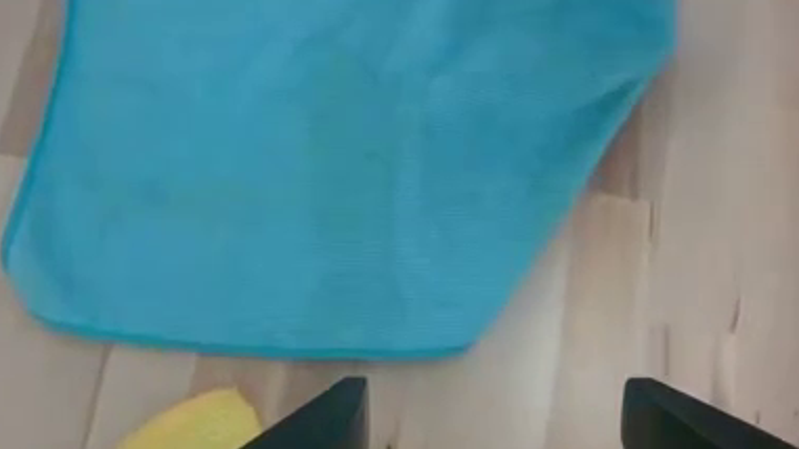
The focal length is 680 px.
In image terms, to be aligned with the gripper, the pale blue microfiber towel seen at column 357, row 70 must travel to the right.
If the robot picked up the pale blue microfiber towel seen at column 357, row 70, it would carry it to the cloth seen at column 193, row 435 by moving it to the left in the frame.
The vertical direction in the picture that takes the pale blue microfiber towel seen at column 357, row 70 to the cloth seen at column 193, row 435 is down.
